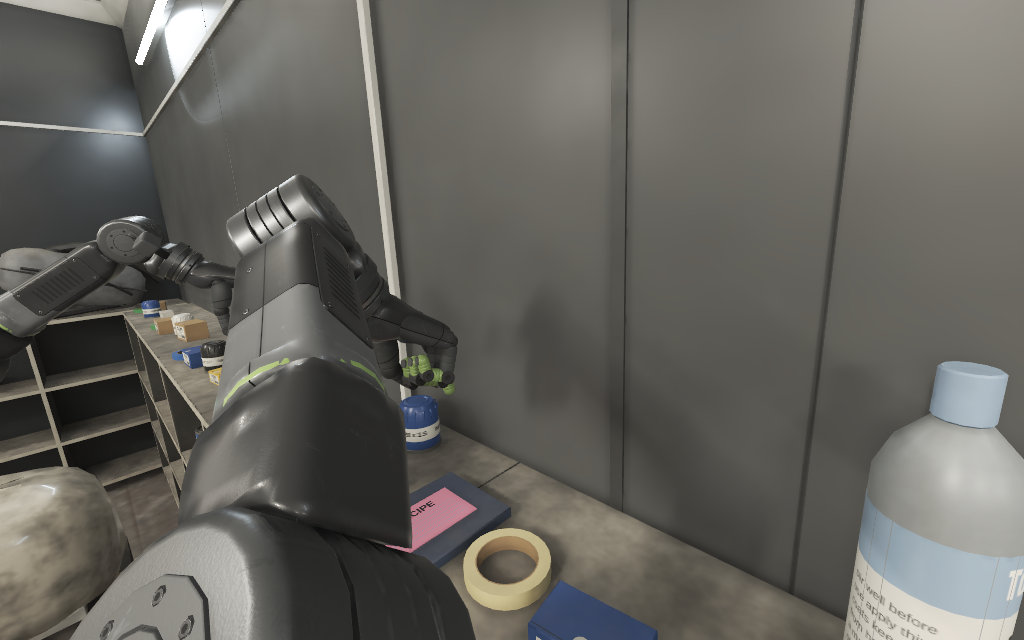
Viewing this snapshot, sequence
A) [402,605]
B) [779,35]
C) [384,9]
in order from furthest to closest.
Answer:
[384,9], [779,35], [402,605]

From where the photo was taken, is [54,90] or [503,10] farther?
[54,90]

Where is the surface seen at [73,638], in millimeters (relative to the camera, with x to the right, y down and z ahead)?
(-122, 89, 119)

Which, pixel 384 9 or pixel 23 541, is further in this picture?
pixel 23 541

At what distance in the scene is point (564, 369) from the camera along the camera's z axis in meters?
0.634

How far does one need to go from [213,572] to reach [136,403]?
12.495 feet

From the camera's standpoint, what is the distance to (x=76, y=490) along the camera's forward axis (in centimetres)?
110.4

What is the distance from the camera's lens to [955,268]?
0.332 meters

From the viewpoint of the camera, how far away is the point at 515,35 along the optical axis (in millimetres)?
580

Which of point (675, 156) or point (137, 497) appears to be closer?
point (675, 156)

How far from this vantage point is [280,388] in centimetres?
16.2

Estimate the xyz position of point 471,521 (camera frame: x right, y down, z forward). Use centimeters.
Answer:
(-5.5, 27.3, 57.7)

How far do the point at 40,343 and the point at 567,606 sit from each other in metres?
3.627

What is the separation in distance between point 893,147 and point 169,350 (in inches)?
80.89

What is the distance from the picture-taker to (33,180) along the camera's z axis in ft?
8.130

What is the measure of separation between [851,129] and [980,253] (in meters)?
0.134

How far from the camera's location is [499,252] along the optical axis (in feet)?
2.242

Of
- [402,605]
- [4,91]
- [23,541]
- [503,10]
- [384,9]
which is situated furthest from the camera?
[4,91]

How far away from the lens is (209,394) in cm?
113.7

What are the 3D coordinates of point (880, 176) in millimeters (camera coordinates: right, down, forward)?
(304, -118, 352)

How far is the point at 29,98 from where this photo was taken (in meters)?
2.430

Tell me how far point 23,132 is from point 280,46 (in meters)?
2.579

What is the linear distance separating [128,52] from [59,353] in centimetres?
191.7
